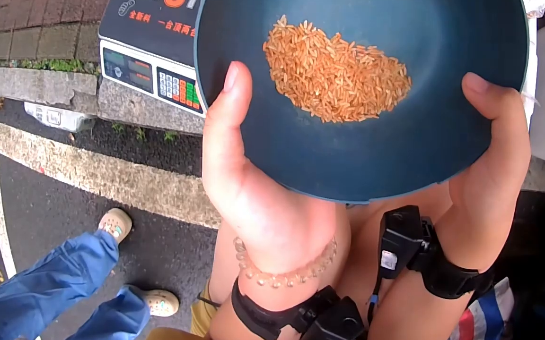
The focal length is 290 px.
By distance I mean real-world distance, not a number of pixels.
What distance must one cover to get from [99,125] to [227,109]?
96.0 centimetres

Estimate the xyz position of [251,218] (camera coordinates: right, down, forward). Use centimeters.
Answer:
(-1.0, 2.3, 13.2)

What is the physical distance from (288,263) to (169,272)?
35.51 inches

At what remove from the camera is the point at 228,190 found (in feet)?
0.420

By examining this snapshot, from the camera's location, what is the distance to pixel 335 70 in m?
0.173

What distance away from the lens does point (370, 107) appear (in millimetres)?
185

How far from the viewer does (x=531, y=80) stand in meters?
0.370

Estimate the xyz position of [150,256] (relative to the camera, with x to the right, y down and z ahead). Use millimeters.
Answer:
(-430, 307, 924)

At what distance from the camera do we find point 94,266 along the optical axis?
2.423 feet

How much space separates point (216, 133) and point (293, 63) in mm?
81

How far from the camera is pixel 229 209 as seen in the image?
0.131m

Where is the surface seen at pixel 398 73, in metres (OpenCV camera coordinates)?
(0.082, -0.062, 0.169)

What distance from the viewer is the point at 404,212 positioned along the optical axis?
0.198 metres

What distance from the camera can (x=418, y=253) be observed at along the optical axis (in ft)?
0.631

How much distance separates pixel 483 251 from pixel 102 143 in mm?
1044

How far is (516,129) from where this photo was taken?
0.312 ft
